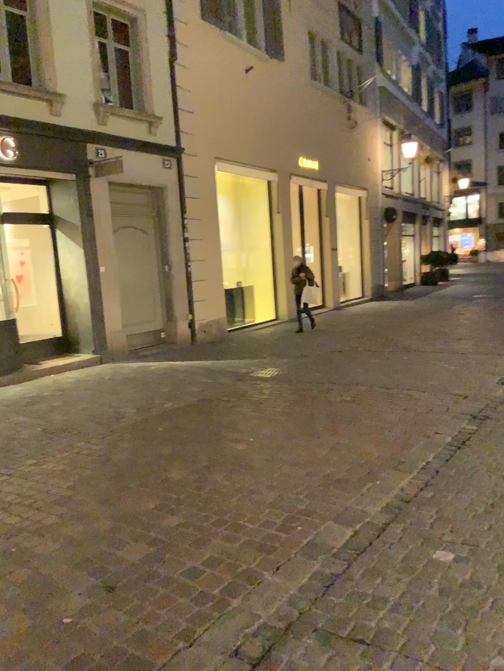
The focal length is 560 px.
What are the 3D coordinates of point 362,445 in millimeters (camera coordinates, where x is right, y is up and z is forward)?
(826, -873, 4125)

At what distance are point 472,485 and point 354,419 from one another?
5.12ft

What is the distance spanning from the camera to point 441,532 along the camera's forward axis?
2.75m

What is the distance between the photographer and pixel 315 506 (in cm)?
313

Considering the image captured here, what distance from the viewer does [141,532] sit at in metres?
2.91

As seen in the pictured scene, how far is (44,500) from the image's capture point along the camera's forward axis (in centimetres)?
342

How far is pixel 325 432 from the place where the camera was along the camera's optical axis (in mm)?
4480

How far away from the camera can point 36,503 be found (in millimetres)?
3383

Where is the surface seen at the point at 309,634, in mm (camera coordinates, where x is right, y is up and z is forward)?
(217, -1129, 2047)

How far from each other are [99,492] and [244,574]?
4.45 feet

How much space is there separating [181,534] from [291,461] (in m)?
1.20

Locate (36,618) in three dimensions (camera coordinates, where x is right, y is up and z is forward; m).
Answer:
(-0.86, -1.16, 2.22)

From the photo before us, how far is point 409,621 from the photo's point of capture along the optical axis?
207cm

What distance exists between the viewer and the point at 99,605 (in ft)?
7.50

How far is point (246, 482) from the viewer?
11.5ft

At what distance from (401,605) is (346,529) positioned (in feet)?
2.22
